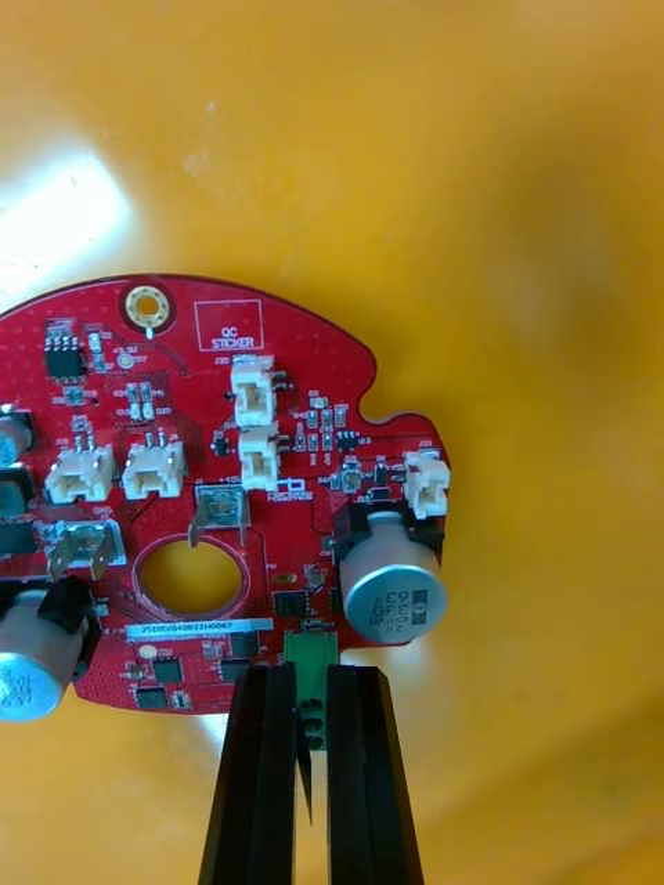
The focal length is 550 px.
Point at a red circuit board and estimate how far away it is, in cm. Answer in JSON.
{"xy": [187, 369], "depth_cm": 8.6}
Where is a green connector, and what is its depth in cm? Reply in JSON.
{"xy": [311, 658], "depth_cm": 10.2}
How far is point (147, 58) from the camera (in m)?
0.083
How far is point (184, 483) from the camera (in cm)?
9.3
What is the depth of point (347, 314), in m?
0.097
